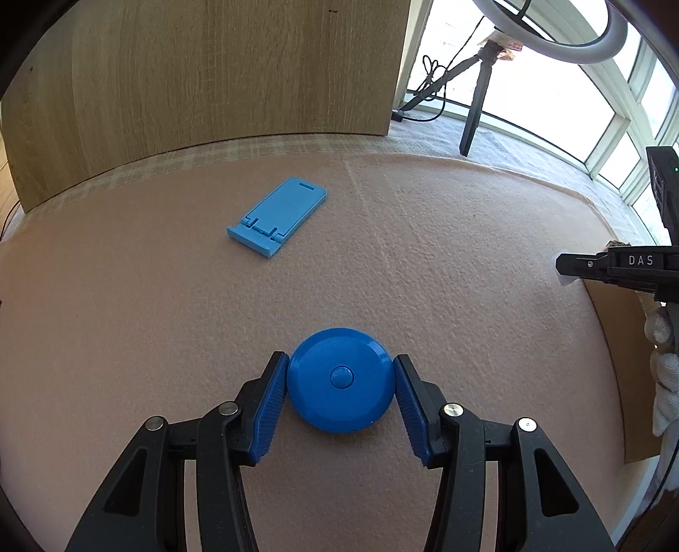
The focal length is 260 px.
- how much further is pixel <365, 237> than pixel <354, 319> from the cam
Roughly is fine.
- That's about 33 mm.
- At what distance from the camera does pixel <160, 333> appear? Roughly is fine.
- That's 125 mm.
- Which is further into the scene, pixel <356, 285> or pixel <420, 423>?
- Pixel <356, 285> is further.
